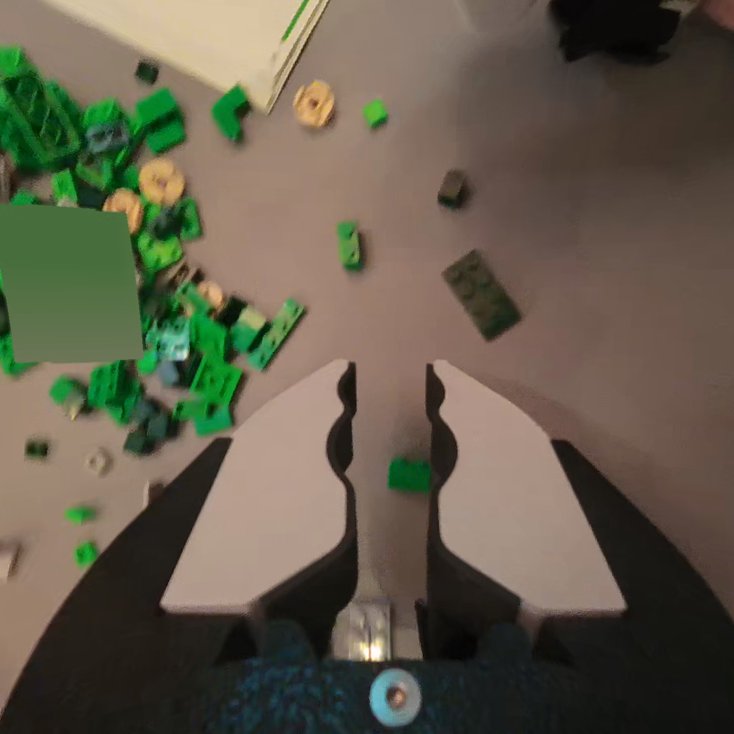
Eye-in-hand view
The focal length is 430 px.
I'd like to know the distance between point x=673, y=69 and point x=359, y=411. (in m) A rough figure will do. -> Around 0.18 meters.
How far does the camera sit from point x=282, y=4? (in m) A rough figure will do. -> 0.19 meters.
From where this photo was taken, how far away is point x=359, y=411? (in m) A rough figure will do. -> Maybe 0.18 meters.
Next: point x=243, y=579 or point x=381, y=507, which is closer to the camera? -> Point x=243, y=579 is closer.
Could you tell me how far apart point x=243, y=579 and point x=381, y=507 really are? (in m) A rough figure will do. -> About 0.11 meters.
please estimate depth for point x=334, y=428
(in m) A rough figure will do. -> Close to 0.10 meters.
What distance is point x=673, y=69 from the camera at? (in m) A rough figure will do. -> It's roughly 0.17 meters from the lens.
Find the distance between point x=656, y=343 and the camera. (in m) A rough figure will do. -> I'd estimate 0.16 meters.
